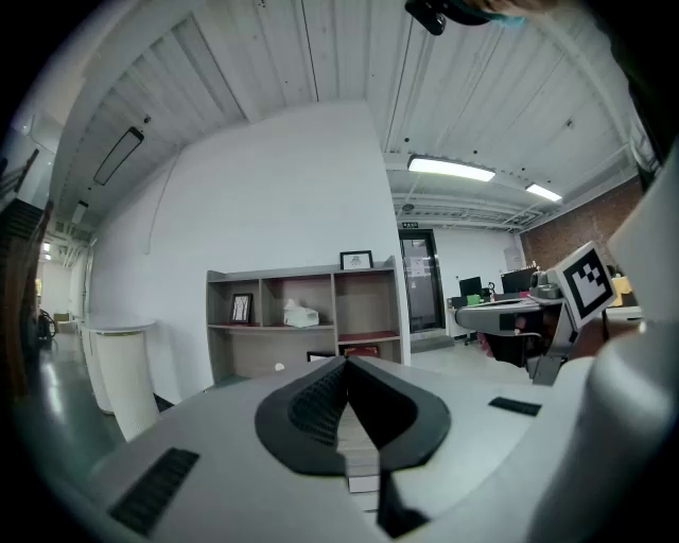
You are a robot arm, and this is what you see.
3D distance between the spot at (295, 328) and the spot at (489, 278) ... 431.3 cm
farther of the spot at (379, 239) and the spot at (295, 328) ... The spot at (379, 239)
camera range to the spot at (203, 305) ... 76.4 cm
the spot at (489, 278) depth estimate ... 293.7 cm
